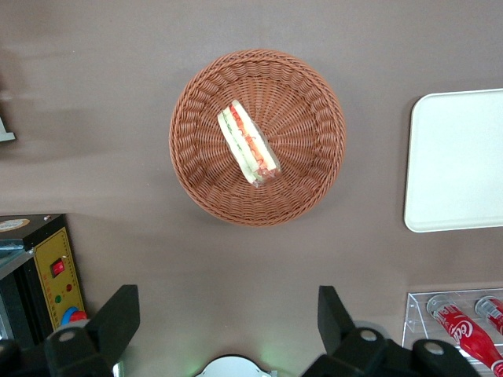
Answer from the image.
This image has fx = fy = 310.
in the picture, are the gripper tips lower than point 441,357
no
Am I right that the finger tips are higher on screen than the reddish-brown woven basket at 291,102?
no
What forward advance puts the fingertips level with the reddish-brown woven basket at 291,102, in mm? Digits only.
391
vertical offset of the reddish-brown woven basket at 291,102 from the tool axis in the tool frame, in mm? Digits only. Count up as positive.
145
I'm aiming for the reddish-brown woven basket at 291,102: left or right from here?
right
